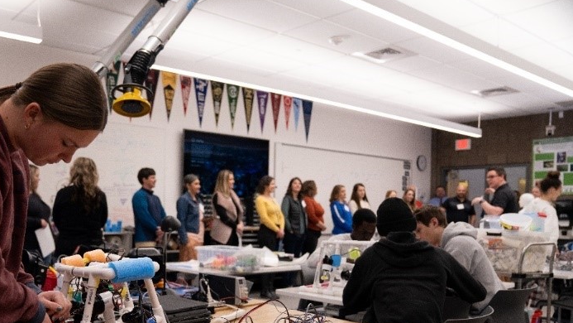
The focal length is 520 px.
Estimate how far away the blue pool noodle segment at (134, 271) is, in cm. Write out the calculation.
Edges: (112, 269), (155, 264)
True size ≈ 11.5 cm
Apparent size = √((155 - 112)² + (269 - 264)²) = 43 px
Distance = focal length · true size / apparent size = 520 · 11.5 / 43 = 139.1 cm
